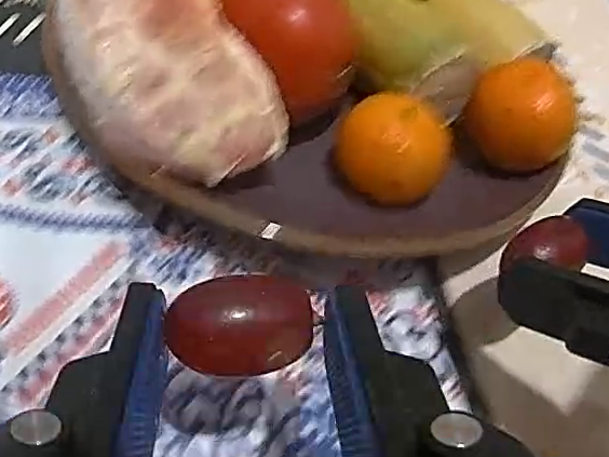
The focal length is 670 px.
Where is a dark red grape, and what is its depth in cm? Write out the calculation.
Pixel: (238, 325)
Opposite edges: (234, 276), (245, 377)
Apparent size = √((245 − 234)² + (377 − 276)²) = 102 px
True size ≈ 1.9 cm
Distance = focal length × true size / apparent size = 670 × 1.9 / 102 = 12.5 cm
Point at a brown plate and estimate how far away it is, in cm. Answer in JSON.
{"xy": [355, 220], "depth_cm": 18.4}
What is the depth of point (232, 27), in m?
0.19
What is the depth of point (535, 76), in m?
0.20
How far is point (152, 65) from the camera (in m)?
0.17
